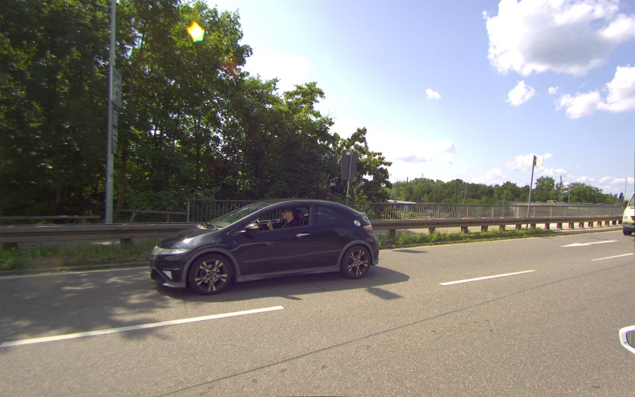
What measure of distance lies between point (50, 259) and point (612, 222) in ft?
94.7

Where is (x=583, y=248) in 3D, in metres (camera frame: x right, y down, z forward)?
(8.66, 1.49, 10.67)

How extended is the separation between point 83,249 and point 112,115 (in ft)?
13.9

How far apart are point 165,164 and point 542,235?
1541cm

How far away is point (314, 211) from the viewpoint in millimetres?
6304

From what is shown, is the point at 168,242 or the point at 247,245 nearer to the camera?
the point at 247,245

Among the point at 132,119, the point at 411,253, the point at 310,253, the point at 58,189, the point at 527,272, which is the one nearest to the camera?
the point at 310,253

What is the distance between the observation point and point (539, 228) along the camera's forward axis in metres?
15.5

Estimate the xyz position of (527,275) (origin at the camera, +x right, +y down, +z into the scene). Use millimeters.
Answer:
(4113, 1429, 6472)

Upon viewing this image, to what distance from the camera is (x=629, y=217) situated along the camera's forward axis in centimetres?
1616

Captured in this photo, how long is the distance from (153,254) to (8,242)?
2.71m

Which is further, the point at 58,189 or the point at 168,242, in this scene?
the point at 58,189

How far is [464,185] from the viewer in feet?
162

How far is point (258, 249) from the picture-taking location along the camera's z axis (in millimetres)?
5272

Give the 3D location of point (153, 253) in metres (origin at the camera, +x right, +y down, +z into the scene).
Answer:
(-3.68, 1.11, 7.22)

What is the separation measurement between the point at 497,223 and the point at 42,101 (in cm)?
1838

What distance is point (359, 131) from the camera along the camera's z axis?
61.1 feet

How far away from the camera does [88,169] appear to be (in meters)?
10.9

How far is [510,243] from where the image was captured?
36.2ft

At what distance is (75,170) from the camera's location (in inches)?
419

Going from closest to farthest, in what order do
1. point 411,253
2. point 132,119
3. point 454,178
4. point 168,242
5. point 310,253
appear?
point 310,253 → point 168,242 → point 411,253 → point 132,119 → point 454,178

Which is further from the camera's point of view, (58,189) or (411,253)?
(58,189)

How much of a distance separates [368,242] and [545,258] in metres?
5.54
